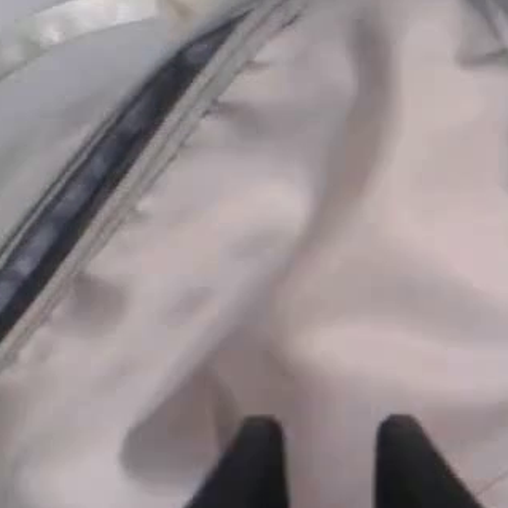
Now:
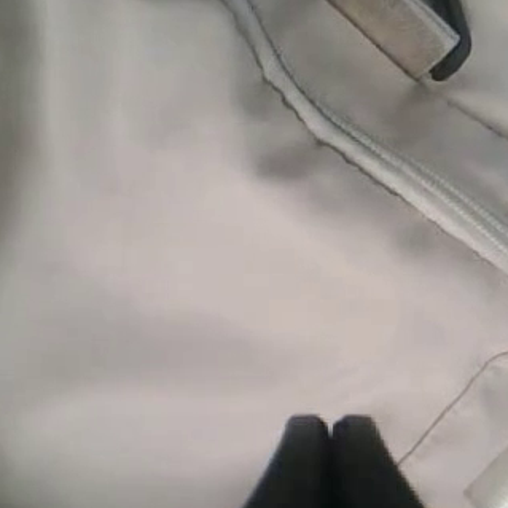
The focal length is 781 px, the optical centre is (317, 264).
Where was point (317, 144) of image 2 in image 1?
out of view
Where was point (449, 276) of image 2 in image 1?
out of view
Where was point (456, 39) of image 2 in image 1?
out of view
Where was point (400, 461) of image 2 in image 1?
out of view
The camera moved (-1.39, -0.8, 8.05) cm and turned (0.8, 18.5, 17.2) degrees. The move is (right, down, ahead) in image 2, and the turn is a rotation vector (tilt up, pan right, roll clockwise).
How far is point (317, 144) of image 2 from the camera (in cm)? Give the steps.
Match in image 1: out of view, so can't triangulate
Depth: about 20.0 cm
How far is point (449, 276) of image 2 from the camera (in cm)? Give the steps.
Match in image 1: out of view, so can't triangulate
Depth: about 20.6 cm
